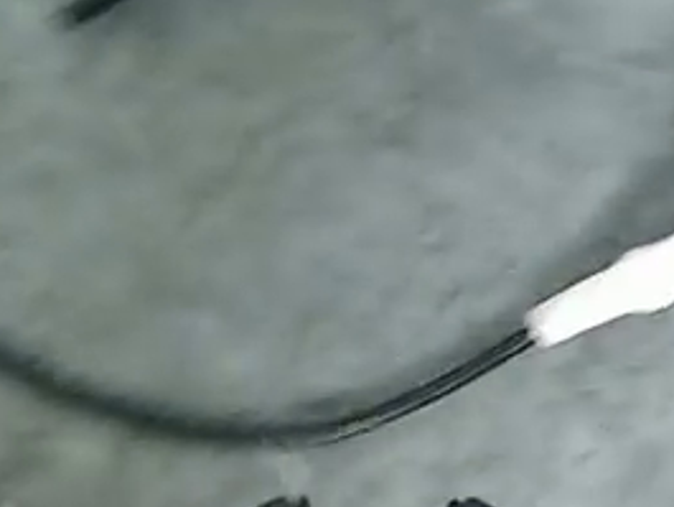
Measured from the camera, point (52,342) is 199 millimetres away.
Measured from the camera, point (319,123) is 199 millimetres away.
Measured from the camera, point (85,42) is 198 millimetres away.
Measured from the camera, point (601,444) is 200 millimetres away.
